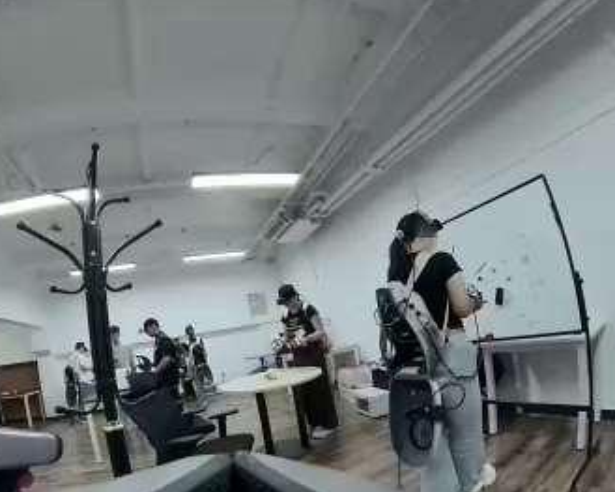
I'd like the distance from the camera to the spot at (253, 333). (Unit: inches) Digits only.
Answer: 215.7
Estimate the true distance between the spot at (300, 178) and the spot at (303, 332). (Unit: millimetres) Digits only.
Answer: 1733
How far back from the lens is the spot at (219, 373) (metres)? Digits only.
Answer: 5.038
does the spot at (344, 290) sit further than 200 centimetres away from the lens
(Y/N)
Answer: Y.
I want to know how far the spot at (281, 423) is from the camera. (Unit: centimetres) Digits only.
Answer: 302.0
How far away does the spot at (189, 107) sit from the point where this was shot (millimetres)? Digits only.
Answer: 2879
